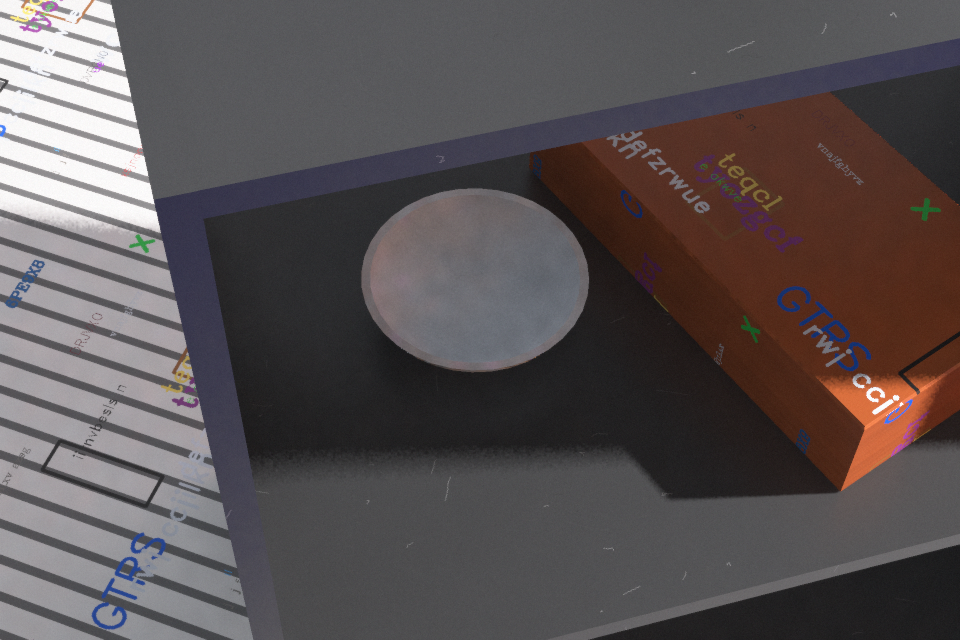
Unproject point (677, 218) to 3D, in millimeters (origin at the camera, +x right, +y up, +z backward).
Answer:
(66, 34, -550)

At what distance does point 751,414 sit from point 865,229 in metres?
0.072

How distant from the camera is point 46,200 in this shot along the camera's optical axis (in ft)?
3.004

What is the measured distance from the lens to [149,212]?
91.2 centimetres

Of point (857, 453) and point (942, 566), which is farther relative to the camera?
point (942, 566)

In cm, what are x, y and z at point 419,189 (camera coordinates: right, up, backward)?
(-2.2, 4.8, -60.6)

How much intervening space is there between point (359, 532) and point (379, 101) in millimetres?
239

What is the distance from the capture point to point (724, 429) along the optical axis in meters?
0.548

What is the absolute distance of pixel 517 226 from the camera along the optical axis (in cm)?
58.0

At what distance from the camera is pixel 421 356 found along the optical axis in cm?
53.8

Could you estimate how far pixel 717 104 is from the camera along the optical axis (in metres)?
0.319

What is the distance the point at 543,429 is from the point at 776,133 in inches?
5.21

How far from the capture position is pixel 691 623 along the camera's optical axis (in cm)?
76.4

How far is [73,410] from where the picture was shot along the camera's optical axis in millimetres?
836

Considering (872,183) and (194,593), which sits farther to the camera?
(194,593)

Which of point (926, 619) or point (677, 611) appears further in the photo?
point (926, 619)

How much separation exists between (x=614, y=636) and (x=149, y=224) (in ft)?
1.136

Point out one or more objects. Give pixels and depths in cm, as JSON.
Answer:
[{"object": "bowl", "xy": [475, 279], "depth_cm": 57.8}]
